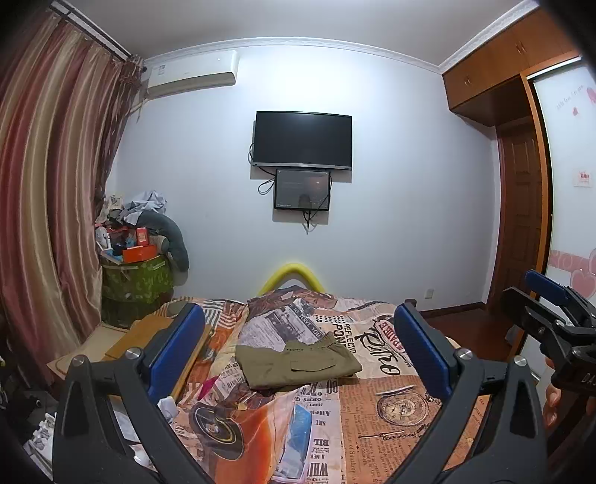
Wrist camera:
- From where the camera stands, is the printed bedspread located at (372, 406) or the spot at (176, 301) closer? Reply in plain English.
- The nearer one is the printed bedspread located at (372, 406).
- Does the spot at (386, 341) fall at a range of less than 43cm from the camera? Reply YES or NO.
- NO
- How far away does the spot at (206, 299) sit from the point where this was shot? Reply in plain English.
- Close to 116.7cm.
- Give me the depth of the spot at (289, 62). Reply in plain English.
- 154.5cm from the camera.
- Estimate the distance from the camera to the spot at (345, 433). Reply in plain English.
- It's roughly 32.3cm from the lens.
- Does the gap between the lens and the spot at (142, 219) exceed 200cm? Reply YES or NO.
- NO
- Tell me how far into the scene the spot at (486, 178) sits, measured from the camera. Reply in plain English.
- 179.1cm.
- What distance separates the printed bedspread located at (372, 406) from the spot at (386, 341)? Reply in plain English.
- The distance is about 34.7cm.
